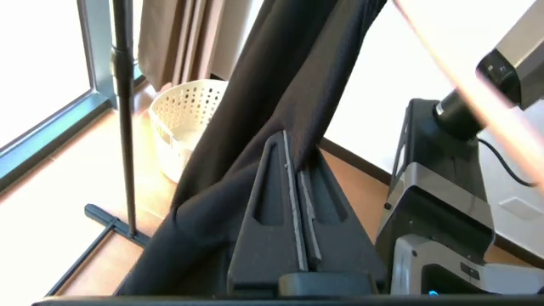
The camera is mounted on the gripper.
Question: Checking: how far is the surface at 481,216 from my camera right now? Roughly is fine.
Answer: about 0.41 metres

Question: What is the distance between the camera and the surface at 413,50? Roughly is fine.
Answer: about 1.14 metres

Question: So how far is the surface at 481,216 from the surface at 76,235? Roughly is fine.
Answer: about 1.18 metres

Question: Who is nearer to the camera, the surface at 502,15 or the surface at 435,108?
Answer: the surface at 435,108

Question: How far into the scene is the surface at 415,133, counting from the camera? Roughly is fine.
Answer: about 0.50 metres

